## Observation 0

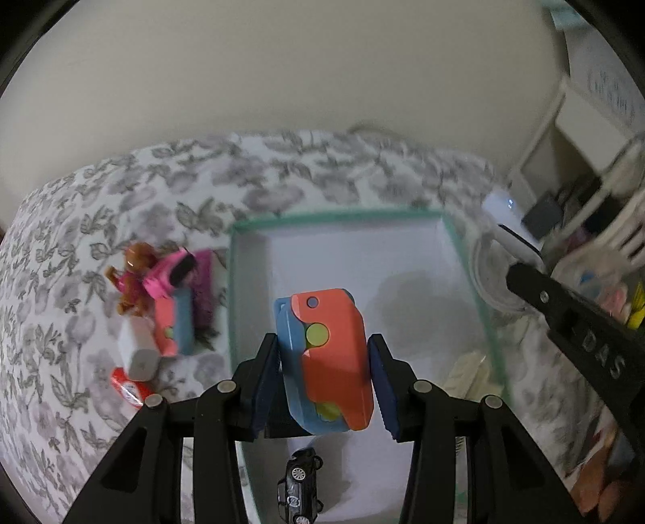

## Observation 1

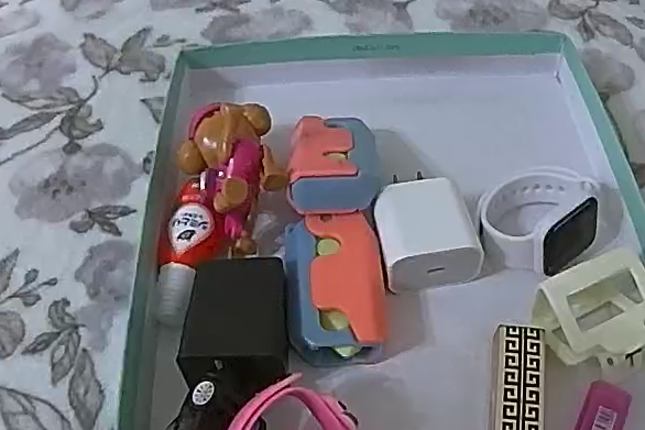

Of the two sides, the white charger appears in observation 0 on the left.
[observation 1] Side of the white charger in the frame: right.
